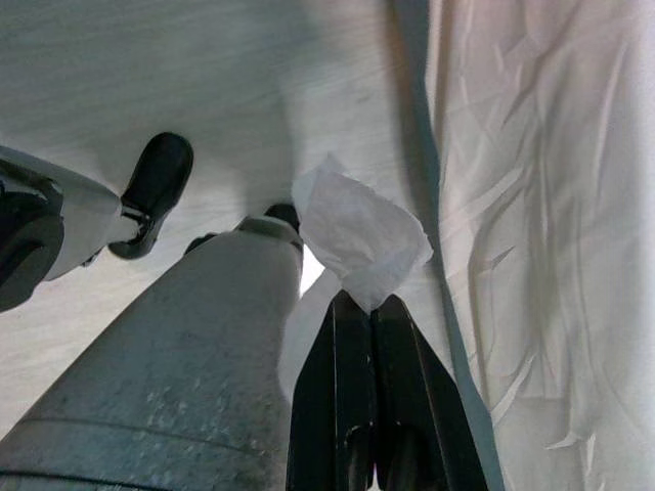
How far would I have to move to get from point column 210, row 209 to the crumpled tissue near column 358, row 230 in a straight line?
Answer: Around 20.1 in, point to point.
How far would I have to move to get from point column 197, row 377 to point column 155, row 110 in a straight line?
Answer: Around 21.1 in, point to point.
How far would I have to move to get from point column 455, row 442 to point column 369, row 55 in a straight line?
Answer: Around 23.1 in, point to point.
How far would I have to move to get from point column 405, row 405 to point column 97, row 467 in a straight line?
Answer: Around 2.9 in, point to point.
How far is the crumpled tissue near column 358, row 230 from me, looking through this camera?
Answer: I'd estimate 4.2 in.
Checking: how far is point column 197, row 377 from my camera right now?
Answer: Around 4.5 in.
Is point column 97, row 467 in front of point column 369, row 55, as seen from the camera? Answer yes or no.
Answer: yes
Checking: how far is point column 405, row 405 from my camera right now?
Answer: 2.6 in or so.
